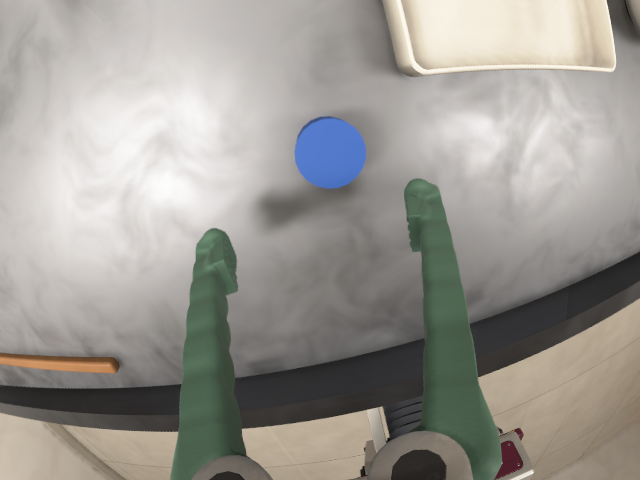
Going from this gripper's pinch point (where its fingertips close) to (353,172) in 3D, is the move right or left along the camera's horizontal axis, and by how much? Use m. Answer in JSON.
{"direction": "right", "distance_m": 0.020}

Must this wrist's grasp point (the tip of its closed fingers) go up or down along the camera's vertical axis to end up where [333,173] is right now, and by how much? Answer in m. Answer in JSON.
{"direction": "up", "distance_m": 0.026}

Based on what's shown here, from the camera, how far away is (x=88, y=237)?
0.209 metres

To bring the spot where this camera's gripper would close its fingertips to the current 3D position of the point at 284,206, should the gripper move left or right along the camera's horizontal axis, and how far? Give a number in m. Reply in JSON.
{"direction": "left", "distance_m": 0.022}

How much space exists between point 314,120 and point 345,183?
40 millimetres

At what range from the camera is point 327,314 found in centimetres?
24.8

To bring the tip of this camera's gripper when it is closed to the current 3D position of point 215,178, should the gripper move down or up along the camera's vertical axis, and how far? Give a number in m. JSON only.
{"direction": "up", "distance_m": 0.031}

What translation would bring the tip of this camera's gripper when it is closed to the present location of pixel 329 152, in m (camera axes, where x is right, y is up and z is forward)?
(0.007, 0.036, -0.010)

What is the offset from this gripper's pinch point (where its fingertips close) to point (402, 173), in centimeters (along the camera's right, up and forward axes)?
(5.6, 3.4, 3.0)

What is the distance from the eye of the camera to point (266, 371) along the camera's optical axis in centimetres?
27.3

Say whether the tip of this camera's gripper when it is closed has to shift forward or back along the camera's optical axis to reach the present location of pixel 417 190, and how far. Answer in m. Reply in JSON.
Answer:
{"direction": "back", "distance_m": 0.023}

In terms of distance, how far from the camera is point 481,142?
195mm

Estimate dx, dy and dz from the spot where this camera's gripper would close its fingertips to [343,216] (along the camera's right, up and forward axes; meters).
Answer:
(0.017, 0.006, 0.041)

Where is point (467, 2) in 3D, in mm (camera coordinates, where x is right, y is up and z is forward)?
(96, 154, 151)

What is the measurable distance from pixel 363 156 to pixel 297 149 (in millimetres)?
35

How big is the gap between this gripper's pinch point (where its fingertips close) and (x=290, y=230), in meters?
0.047

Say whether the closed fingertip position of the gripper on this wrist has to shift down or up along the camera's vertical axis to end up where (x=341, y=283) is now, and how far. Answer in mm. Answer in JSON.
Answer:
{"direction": "down", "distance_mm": 42}

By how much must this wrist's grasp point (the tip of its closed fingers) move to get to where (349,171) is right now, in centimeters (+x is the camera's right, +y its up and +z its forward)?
(1.7, 2.7, -0.6)

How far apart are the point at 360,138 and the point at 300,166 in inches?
1.38

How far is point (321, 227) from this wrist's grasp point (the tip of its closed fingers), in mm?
43
